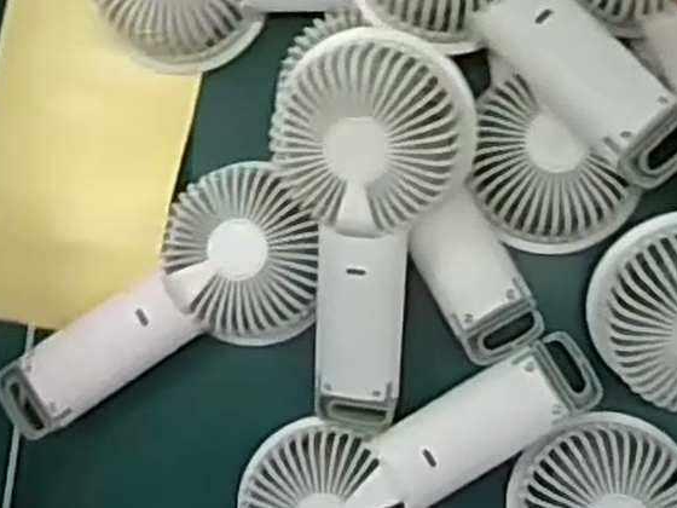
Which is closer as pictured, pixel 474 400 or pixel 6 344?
pixel 474 400

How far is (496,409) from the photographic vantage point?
17.52 inches

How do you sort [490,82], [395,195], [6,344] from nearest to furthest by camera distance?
[395,195], [490,82], [6,344]

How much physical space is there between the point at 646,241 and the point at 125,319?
0.246m

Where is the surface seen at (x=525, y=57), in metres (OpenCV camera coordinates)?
(0.081, -0.086, 0.419)

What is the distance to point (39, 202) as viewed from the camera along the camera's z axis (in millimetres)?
503

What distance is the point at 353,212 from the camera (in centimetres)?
41.7

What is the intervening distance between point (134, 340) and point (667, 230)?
253 millimetres

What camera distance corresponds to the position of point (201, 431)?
19.16 inches

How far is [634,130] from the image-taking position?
0.409m

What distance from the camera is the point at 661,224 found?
42.9 cm

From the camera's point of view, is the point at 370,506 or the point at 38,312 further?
the point at 38,312

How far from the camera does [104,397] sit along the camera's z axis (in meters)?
0.474

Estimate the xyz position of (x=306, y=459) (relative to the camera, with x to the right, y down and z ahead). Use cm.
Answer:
(-1.5, 9.6, 45.4)

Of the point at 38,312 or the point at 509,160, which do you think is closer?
the point at 509,160

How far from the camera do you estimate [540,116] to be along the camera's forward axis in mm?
436

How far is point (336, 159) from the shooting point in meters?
0.410

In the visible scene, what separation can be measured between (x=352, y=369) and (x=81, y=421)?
0.142 m

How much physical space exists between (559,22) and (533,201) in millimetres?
81

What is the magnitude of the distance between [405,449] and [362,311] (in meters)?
0.068

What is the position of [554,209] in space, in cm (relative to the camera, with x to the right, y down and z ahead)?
(9.9, -2.0, 44.4)

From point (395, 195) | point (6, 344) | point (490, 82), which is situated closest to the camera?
point (395, 195)

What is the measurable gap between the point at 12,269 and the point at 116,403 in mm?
93
